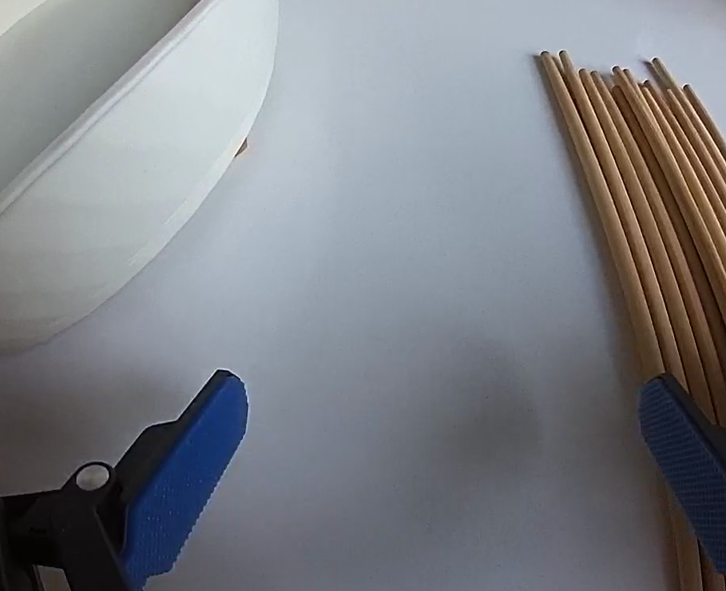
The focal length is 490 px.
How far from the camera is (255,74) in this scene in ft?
0.541

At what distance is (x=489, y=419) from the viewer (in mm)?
141

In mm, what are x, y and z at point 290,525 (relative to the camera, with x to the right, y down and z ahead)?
(-24, 69, 135)

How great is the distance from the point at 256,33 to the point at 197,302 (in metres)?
0.096

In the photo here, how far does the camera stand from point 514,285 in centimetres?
15.6

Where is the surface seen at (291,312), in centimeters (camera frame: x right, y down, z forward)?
(-2.4, 0.6, 16.2)

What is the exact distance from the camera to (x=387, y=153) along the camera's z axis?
0.603ft

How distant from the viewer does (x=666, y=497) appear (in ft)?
0.398

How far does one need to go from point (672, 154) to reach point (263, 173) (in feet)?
0.547

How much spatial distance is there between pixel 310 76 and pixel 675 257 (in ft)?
0.563

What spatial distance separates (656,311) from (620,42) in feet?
0.493

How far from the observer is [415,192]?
17.5 centimetres

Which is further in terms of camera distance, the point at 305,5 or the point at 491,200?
the point at 305,5

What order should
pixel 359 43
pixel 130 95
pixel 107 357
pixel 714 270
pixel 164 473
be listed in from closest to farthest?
pixel 164 473 < pixel 130 95 < pixel 714 270 < pixel 107 357 < pixel 359 43

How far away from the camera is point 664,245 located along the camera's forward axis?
149 millimetres

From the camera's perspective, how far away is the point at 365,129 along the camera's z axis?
0.623ft

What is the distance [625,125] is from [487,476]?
0.148m

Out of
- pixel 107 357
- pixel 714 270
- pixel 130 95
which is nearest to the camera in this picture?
pixel 130 95

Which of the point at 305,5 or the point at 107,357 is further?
the point at 305,5

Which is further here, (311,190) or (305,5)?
(305,5)

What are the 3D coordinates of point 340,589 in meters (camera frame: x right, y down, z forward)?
(-0.010, 0.086, 0.126)

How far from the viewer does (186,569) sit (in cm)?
13.2

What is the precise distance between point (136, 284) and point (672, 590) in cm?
21.1
